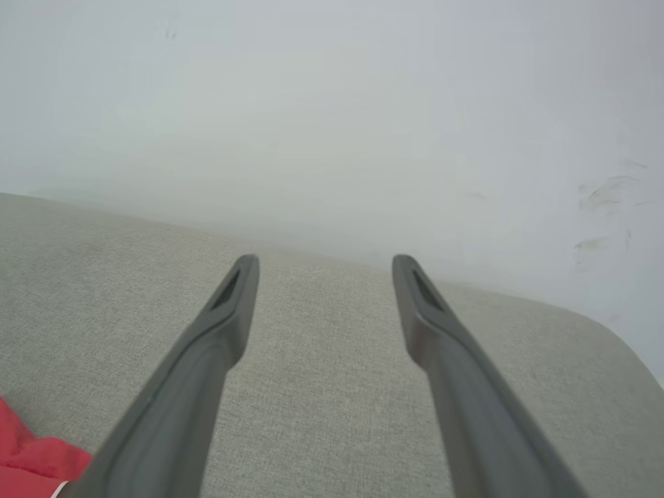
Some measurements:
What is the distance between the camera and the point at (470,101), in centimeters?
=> 51.2 centimeters.
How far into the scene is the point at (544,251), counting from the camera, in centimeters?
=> 61.1 centimeters.
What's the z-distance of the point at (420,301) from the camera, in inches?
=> 3.4 inches.
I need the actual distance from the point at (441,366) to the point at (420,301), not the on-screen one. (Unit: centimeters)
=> 1.7 centimeters.
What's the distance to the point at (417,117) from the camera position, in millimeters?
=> 537 millimeters.
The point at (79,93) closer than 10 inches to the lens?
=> No.
